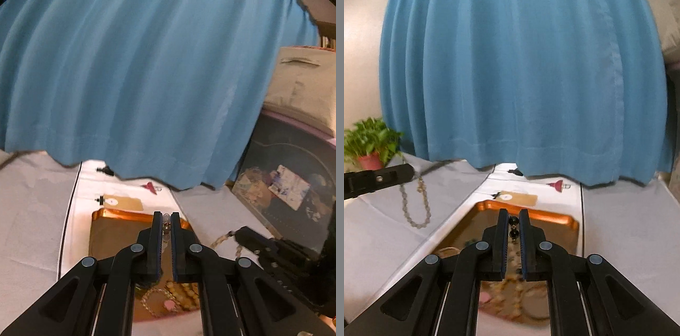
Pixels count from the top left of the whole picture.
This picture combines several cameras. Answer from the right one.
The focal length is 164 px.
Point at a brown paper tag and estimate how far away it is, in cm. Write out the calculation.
Position in the image: (517, 196)
Opposite edges: (498, 196), (537, 201)
Size in pixels = √((537 − 498)² + (201 − 196)²) = 39 px
Actual size ≈ 11.1 cm
Depth = focal length × actual size ÷ size in pixels = 164 × 11.1 ÷ 39 = 46.7 cm
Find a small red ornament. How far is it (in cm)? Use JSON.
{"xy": [558, 186], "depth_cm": 49.7}
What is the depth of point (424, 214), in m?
0.389
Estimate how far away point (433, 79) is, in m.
0.517
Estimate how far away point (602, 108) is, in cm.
35.1
